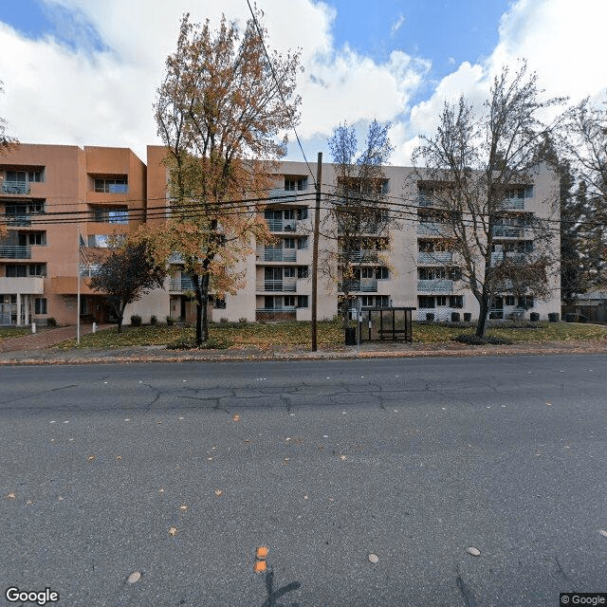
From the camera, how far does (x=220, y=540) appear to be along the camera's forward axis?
8.20ft

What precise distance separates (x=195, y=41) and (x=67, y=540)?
16672 mm

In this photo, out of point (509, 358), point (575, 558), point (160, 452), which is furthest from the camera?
point (509, 358)

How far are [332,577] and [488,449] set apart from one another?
295cm

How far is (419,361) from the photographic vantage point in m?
11.1

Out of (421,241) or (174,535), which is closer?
(174,535)

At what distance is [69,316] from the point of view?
25.4 m

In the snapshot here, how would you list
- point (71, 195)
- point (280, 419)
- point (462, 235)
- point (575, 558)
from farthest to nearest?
point (71, 195) > point (462, 235) > point (280, 419) > point (575, 558)

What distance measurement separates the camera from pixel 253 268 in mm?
25984

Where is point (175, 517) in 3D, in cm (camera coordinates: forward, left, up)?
(278, 114, -191)

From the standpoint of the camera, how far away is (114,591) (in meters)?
2.04

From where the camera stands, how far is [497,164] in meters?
16.0

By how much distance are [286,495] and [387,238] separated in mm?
20595

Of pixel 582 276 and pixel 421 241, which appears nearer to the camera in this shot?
pixel 582 276

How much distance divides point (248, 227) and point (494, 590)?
13.3 m

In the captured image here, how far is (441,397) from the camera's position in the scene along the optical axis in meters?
6.41

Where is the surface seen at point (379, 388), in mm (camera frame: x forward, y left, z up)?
(7199, -1762, -1959)

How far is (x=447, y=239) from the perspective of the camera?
55.5 feet

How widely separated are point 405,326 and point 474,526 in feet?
45.7

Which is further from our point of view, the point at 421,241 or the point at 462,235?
the point at 421,241

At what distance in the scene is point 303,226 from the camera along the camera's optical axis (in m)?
25.8

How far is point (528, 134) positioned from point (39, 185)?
110ft

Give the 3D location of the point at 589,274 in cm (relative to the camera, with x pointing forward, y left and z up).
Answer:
(1997, -1830, 185)
